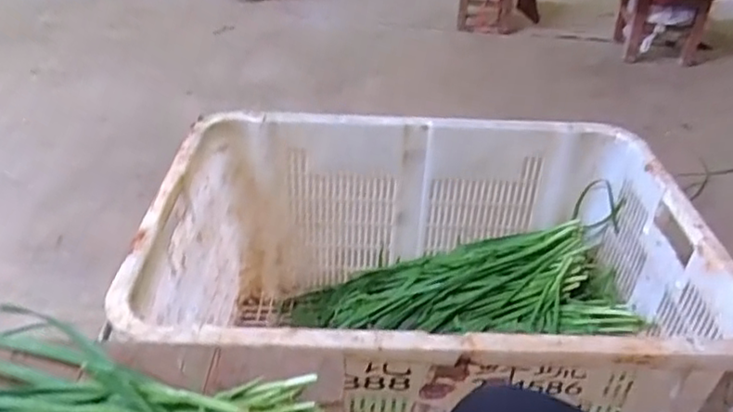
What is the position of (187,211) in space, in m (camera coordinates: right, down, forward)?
(-0.238, 0.007, 0.832)

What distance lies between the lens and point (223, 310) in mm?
1001

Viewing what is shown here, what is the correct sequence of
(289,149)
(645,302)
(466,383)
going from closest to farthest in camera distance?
(466,383)
(645,302)
(289,149)

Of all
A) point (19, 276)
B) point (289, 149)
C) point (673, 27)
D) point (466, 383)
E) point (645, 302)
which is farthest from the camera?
point (673, 27)

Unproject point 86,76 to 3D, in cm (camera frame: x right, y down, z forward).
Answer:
(-81.0, -37.5, 181.1)

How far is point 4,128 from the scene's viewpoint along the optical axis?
157.9 cm

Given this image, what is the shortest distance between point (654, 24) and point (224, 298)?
1.619 metres

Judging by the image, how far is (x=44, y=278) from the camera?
116.0 cm

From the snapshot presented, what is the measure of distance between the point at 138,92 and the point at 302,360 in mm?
1409

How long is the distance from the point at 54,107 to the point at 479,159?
1.238 metres

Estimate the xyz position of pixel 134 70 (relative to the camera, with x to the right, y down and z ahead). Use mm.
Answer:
(-683, -397, 1838)

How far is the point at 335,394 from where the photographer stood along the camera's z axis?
21.34 inches

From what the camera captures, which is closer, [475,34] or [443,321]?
[443,321]

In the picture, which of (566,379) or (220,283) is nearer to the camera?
(566,379)

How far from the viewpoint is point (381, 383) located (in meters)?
0.649

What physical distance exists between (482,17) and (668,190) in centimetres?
157.5

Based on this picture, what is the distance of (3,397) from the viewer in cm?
45.6

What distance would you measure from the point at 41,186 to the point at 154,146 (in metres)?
0.278

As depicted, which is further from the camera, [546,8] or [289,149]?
[546,8]

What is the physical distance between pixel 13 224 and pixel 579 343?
3.788 feet

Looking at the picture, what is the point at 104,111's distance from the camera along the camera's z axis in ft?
5.511

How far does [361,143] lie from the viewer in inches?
38.33

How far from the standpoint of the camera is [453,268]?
100.7 centimetres
